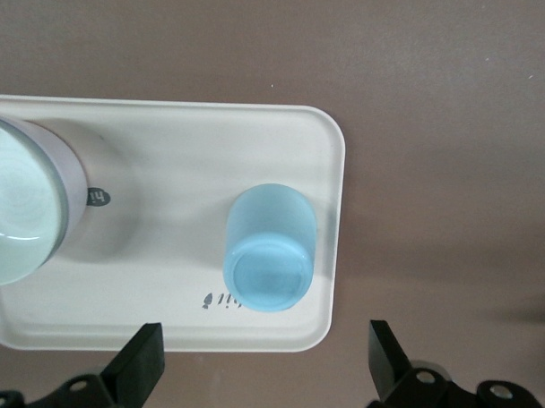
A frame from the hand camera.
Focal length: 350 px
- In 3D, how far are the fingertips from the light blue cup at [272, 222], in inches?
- 3.0 in.
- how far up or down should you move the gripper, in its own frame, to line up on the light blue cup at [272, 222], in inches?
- Up by 1.6 in.
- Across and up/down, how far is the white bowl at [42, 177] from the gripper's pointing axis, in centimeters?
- Left by 14.5 cm / up by 7.0 cm.
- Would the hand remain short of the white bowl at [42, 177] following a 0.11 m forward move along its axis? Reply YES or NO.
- NO.
